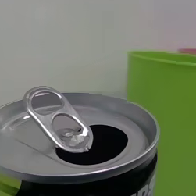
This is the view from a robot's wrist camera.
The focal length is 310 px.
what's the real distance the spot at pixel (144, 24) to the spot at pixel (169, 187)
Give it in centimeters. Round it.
32 cm.
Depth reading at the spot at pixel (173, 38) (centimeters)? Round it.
66 cm.
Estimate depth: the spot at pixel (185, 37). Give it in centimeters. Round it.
68 cm.
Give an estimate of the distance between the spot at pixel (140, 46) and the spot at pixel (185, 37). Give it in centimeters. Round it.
13 cm.
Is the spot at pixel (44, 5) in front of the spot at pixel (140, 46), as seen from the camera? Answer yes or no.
Yes.
